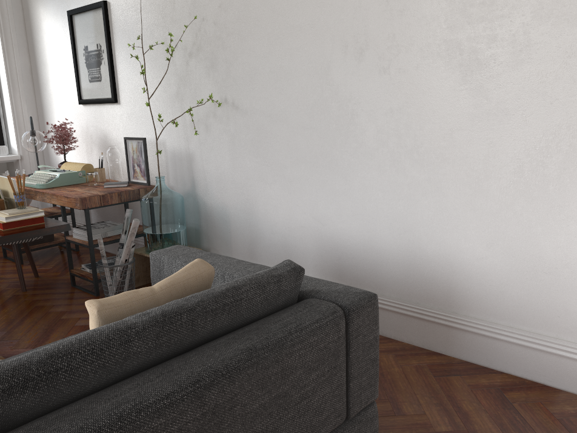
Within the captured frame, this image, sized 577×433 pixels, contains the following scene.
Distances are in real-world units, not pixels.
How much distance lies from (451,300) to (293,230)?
1134 mm

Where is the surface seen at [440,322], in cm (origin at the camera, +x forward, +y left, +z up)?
(287, -82, -57)

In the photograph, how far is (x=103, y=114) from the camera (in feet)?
15.8

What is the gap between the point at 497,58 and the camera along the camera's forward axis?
2.46m

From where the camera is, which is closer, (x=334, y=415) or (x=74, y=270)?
(x=334, y=415)

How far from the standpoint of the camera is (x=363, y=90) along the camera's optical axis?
2.96 m

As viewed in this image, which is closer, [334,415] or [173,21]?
[334,415]

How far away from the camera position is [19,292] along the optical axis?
4.10 meters

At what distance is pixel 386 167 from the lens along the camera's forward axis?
2.95 m

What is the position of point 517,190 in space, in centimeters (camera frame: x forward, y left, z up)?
(250, -106, 12)

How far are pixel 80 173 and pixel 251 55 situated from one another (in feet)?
6.20

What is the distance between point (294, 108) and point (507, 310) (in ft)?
5.51

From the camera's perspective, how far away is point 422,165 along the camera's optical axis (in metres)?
2.80

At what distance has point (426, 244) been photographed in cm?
287

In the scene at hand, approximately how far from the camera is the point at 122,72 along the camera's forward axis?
4.49 metres

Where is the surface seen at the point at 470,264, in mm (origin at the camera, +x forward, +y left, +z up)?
(2716, -923, -245)

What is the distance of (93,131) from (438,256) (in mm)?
3526

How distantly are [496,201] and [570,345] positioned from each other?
74cm

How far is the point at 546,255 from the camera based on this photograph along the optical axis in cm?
246

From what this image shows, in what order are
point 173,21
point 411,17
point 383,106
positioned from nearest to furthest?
1. point 411,17
2. point 383,106
3. point 173,21

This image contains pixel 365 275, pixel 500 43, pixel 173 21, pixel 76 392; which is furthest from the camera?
pixel 173 21

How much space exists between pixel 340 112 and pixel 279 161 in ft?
1.89

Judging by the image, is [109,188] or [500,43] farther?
[109,188]
